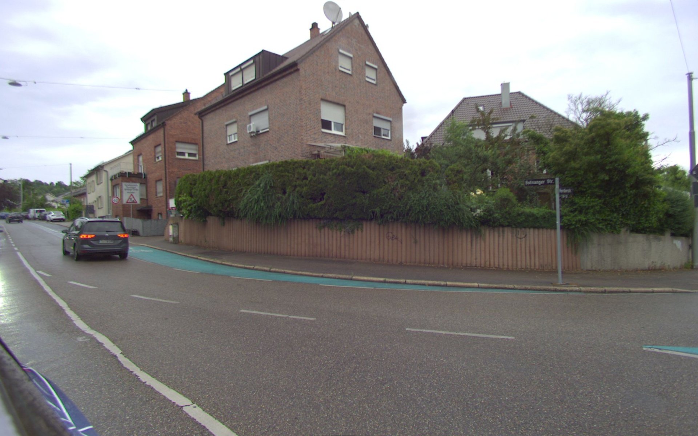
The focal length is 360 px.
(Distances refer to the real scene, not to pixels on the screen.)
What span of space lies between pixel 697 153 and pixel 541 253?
9.94m

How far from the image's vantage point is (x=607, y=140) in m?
12.6

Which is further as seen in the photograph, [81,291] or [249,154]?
[249,154]

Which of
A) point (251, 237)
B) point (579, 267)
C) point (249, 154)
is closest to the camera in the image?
point (579, 267)

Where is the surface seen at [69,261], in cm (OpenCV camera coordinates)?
(-1072, 170, 1422)

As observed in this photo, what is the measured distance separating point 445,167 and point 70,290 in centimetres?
1368

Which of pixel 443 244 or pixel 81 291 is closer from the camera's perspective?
pixel 81 291

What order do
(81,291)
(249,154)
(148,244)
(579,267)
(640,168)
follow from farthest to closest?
(148,244) > (249,154) > (579,267) > (640,168) > (81,291)

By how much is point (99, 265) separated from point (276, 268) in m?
6.65

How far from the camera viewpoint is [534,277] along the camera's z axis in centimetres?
1153

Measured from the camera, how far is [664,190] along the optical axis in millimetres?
14169

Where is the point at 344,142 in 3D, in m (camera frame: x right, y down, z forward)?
(0.03, -3.88, 19.62)

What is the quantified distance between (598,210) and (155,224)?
91.8 ft

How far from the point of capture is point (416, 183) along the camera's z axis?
13.6 m

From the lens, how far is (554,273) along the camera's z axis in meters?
12.8

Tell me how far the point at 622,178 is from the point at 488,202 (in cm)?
480

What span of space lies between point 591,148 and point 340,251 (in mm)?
10198

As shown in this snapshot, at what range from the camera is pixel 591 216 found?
1355 centimetres

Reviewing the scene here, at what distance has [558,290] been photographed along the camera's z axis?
949cm

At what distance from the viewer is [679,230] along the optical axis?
621 inches

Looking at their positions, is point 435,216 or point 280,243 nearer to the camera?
point 435,216

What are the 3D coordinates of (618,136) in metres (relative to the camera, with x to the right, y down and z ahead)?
(9.82, -2.79, 12.97)

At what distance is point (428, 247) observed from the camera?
45.7ft
